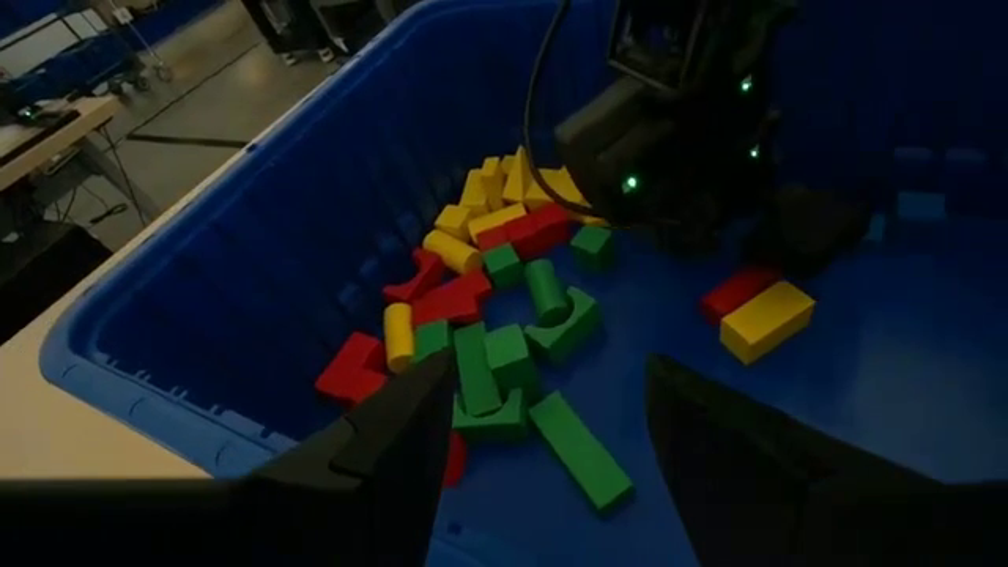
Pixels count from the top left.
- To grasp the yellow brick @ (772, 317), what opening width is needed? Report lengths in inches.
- 1.5 inches
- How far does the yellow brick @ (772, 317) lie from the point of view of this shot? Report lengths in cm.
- 37.6 centimetres
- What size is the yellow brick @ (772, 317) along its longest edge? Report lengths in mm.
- 69 millimetres
